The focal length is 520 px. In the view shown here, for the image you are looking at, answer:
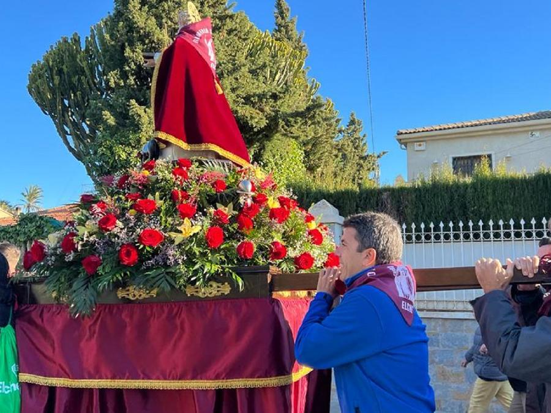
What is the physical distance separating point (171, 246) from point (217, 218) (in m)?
0.26

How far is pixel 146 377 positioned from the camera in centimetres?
225

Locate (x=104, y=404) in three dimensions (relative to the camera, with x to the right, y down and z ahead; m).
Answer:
(-0.78, 0.91, 2.40)

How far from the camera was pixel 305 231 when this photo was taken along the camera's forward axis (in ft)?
8.79

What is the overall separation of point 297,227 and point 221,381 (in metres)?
0.84

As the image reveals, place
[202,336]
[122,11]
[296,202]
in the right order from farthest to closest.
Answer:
1. [122,11]
2. [296,202]
3. [202,336]

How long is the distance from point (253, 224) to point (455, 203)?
760 centimetres

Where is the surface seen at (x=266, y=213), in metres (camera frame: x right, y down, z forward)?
(-0.04, 0.03, 2.49)

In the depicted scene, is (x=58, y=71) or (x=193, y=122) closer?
(x=193, y=122)

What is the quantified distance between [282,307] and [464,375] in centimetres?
467

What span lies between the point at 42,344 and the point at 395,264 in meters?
1.69

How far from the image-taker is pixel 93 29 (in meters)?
13.2

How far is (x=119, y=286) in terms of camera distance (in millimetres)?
2298

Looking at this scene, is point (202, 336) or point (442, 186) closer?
point (202, 336)

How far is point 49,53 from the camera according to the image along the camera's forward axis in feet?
44.4

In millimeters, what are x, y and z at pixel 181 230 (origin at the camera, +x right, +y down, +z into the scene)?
(-409, 104, 2280)

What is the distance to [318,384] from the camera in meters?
2.59

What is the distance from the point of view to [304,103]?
13.8 m

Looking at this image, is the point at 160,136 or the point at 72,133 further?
the point at 72,133

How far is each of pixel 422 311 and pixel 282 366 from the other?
4.75 meters

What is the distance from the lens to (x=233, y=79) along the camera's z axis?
12351 millimetres

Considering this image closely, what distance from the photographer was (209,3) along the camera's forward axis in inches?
510

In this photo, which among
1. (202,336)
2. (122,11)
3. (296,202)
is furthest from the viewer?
(122,11)
